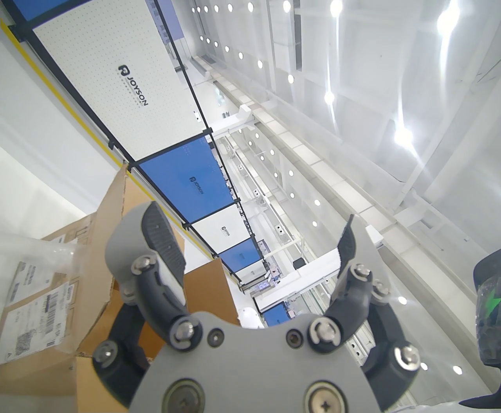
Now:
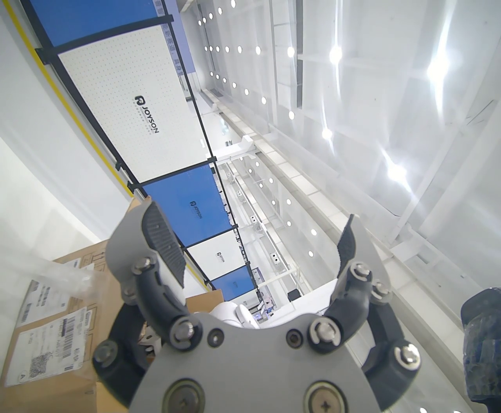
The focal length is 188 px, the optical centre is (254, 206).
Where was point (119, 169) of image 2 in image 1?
[113, 147]
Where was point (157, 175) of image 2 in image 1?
[152, 151]
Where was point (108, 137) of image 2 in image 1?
[96, 115]
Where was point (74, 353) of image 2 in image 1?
[56, 328]
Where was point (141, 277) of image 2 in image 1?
on the gripper
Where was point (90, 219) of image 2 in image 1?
[89, 201]
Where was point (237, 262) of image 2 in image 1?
[242, 235]
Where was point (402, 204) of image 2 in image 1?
[407, 170]
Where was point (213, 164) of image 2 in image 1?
[210, 137]
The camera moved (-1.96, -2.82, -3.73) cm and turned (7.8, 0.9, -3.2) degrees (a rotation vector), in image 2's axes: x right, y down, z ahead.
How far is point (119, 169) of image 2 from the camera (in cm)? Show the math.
In image 1: (113, 147)
Lens distortion: too large to triangulate
Depth by eye ≈ 229.0 cm
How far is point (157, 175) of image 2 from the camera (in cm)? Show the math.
In image 1: (152, 151)
Lens distortion: small
Corrected for the turn = (152, 151) rotated by (-7.8, -0.9, 3.2) degrees = (154, 172)
Disparity in x = 154 − 157 = -3 px, too small to triangulate
Depth by eye ≈ 250.2 cm
